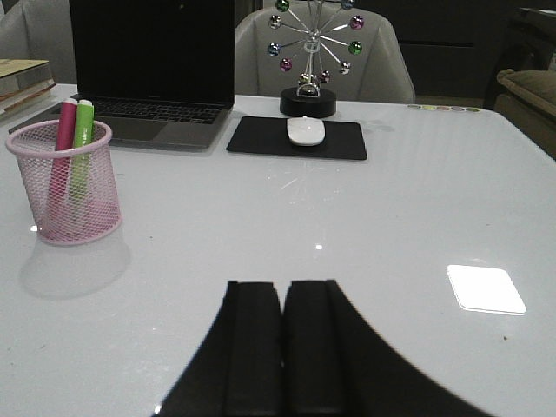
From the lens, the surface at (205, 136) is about 653 millimetres away.
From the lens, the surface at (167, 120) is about 706 millimetres away.
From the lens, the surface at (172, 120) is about 707 millimetres away.
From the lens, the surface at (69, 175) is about 387 millimetres away.
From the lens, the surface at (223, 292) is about 368 millimetres away.
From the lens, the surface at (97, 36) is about 779 millimetres away.
